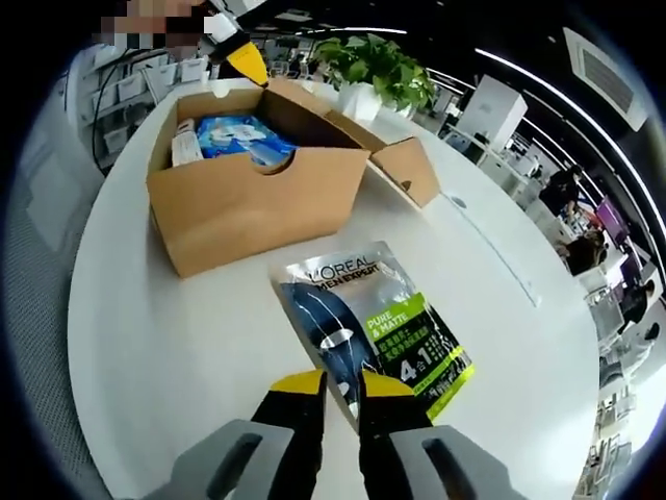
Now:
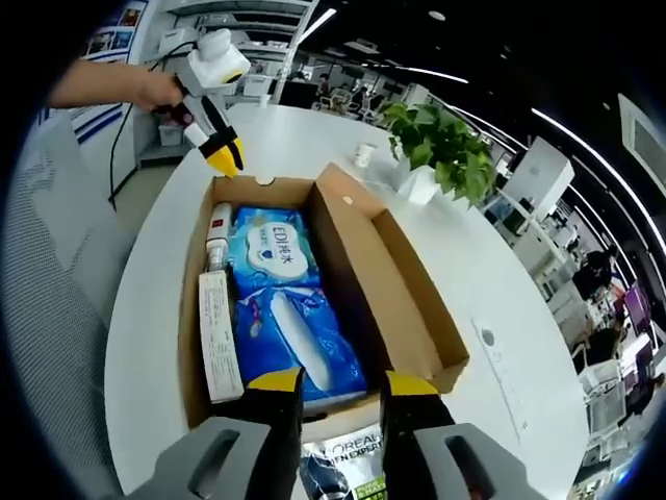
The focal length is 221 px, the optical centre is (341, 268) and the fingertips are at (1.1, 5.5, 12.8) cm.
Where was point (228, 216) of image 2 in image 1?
[192, 123]
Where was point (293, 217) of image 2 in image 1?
[249, 120]
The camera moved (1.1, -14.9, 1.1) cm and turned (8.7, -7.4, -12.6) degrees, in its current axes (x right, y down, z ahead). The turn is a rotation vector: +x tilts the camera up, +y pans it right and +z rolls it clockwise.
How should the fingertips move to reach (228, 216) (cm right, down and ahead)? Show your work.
In image 1: (192, 123)
Lens distortion: too large to triangulate
Depth: about 26.1 cm
Right of the camera: about -15.1 cm
Down from the camera: about -6.9 cm
From the fingertips = (right, down, depth) - fingertips = (-15.1, -6.9, 26.1) - (1.1, 5.5, 12.8) = (-16.2, -12.4, 13.3) cm
Between the fingers? no
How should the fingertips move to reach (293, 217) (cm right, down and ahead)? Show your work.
In image 1: (249, 120)
Lens distortion: too large to triangulate
Depth: about 32.6 cm
Right of the camera: about -7.3 cm
Down from the camera: about -7.8 cm
From the fingertips = (right, down, depth) - fingertips = (-7.3, -7.8, 32.6) - (1.1, 5.5, 12.8) = (-8.4, -13.3, 19.8) cm
Between the fingers? no
